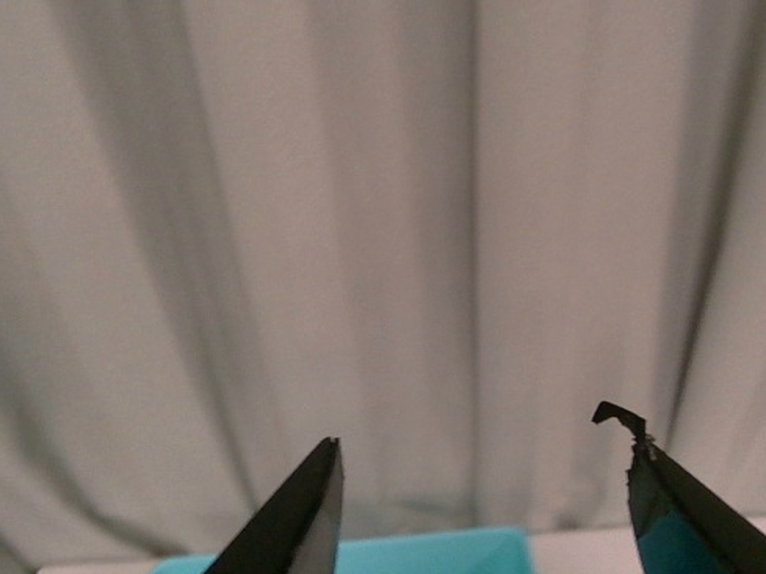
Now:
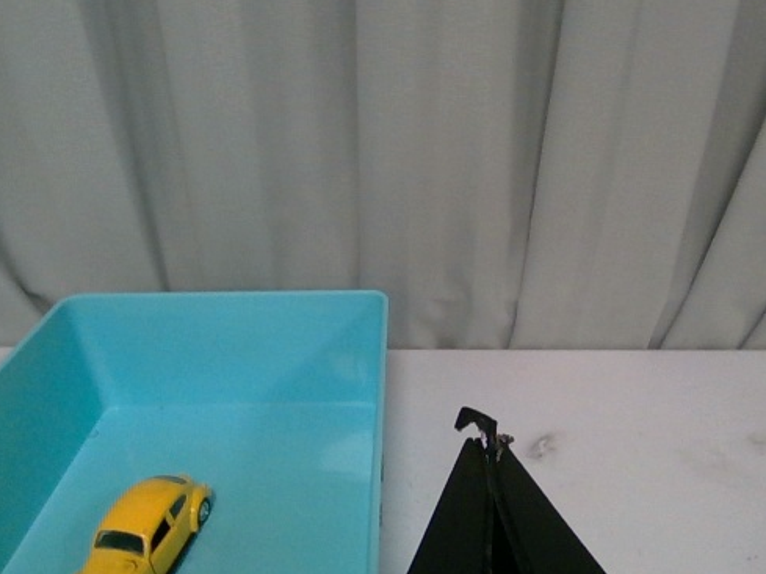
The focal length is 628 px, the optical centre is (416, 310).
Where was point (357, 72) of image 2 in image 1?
[486, 298]
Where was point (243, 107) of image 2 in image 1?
[345, 338]
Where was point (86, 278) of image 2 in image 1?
[165, 505]
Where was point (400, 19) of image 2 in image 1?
[542, 242]
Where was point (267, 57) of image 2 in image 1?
[374, 287]
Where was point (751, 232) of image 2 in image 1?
out of view
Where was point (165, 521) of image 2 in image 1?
out of view
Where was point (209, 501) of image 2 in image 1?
out of view
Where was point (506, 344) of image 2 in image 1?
hidden
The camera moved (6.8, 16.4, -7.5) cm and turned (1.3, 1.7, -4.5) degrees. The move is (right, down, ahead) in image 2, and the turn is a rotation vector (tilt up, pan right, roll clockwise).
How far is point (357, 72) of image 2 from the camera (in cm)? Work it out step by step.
In image 1: (486, 298)
Lens distortion: small
Without the rotation = (486, 298) rotated by (-1.3, -1.7, 4.5) degrees = (467, 317)
Shift in y = 317 - 72 = 245 px
Pixels from centre = 317 - 310 = 7 px
Depth = (focal length · move down - pixels from centre · move ahead) / shift = (628 · 16.4 - 7 · (-7.5)) / 245 = (10299.2 - (-52.5)) / 245 = 10351.7 / 245 = 42.3 cm
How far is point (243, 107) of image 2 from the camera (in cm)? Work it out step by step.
In image 1: (345, 338)
Lens distortion: small
Without the rotation = (345, 338) rotated by (-1.3, -1.7, 4.5) degrees = (323, 346)
Shift in y = 346 - 107 = 239 px
Pixels from centre = 346 - 310 = 36 px
Depth = (focal length · move down - pixels from centre · move ahead) / shift = (628 · 16.4 - 36 · (-7.5)) / 239 = (10299.2 - (-270)) / 239 = 10569.2 / 239 = 44.2 cm
